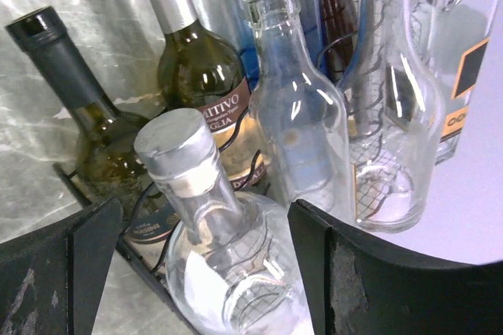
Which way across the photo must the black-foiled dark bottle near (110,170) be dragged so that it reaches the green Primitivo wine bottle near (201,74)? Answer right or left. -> right
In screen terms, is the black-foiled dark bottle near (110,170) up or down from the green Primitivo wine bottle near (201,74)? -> down
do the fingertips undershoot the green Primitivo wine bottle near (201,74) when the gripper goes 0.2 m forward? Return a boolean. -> false
